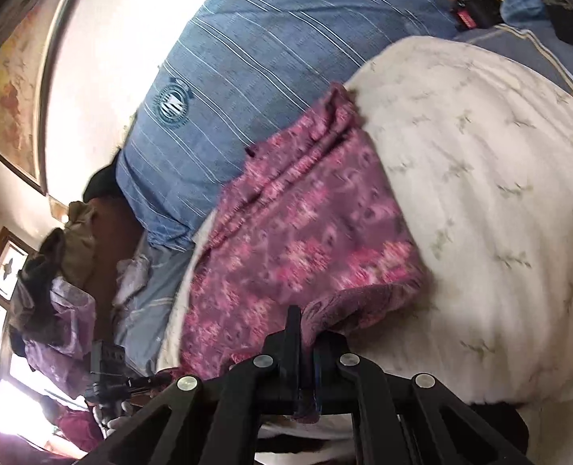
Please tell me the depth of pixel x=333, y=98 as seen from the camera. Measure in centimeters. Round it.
Pixel x=333, y=98 sits about 31cm away.
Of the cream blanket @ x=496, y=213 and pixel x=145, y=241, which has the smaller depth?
Pretty sure it's the cream blanket @ x=496, y=213.
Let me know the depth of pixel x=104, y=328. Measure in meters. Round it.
About 0.64m.
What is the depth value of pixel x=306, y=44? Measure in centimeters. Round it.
I'd say 38cm.
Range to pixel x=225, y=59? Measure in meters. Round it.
Maybe 0.44m.
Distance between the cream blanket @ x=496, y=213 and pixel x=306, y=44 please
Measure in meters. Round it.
Around 0.46m.
